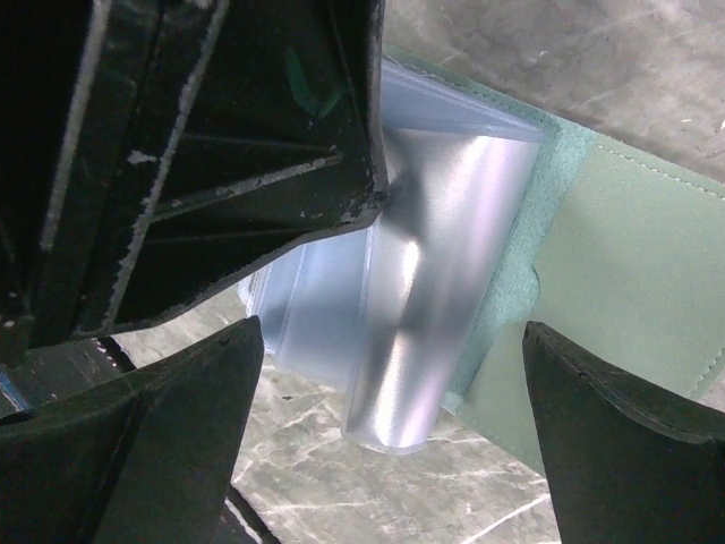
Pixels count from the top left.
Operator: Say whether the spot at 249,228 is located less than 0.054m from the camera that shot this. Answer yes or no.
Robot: No
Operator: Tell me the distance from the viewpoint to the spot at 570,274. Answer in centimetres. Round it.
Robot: 14cm
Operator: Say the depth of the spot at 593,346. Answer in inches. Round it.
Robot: 6in
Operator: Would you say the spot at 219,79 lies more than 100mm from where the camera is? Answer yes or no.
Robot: No
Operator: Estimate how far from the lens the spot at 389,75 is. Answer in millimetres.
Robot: 137mm
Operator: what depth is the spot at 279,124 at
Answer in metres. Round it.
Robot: 0.08m
